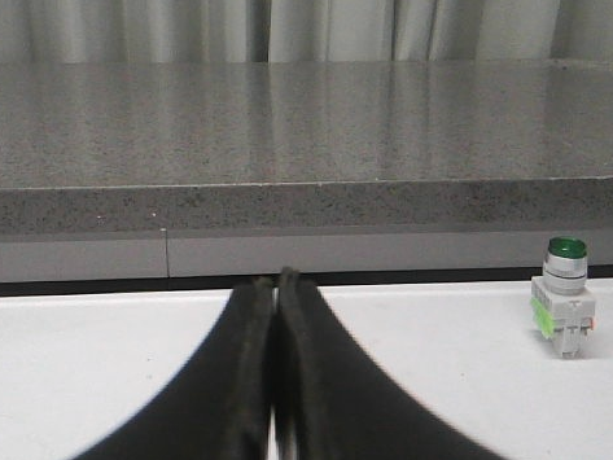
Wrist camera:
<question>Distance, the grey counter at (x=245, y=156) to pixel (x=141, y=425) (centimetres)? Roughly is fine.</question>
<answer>About 52 cm</answer>
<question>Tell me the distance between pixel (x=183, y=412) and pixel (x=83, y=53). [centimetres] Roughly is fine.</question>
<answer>About 111 cm</answer>
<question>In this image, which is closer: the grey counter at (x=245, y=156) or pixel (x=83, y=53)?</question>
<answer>The grey counter at (x=245, y=156)</answer>
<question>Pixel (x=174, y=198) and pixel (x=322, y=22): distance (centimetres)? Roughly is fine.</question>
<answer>About 69 cm</answer>
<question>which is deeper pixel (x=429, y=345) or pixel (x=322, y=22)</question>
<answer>Pixel (x=322, y=22)</answer>
